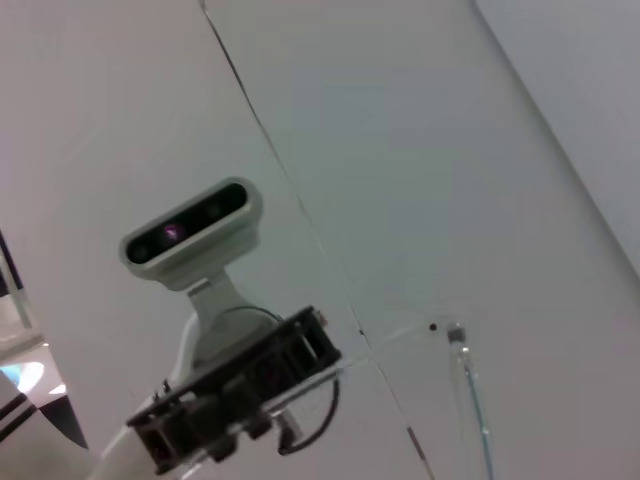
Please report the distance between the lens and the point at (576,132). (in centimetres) 78.8 centimetres
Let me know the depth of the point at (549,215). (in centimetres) 85.1 centimetres
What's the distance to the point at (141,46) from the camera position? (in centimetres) 87.9 centimetres
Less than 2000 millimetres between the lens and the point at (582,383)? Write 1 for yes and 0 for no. 1
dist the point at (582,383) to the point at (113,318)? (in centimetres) 63.1 centimetres
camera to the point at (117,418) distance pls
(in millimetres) 796 millimetres
